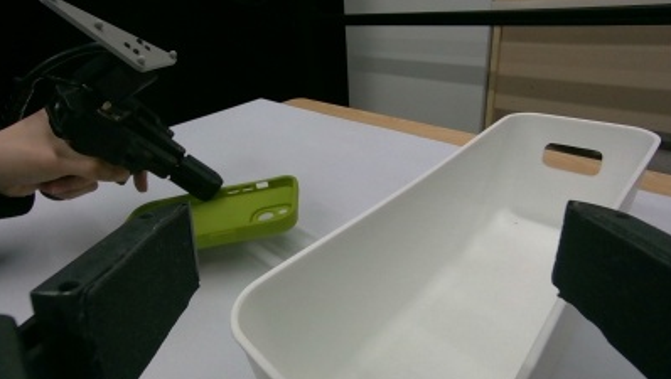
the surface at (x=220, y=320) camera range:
25.6cm
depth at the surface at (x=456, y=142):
52.4cm
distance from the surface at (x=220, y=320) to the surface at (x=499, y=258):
21.2cm
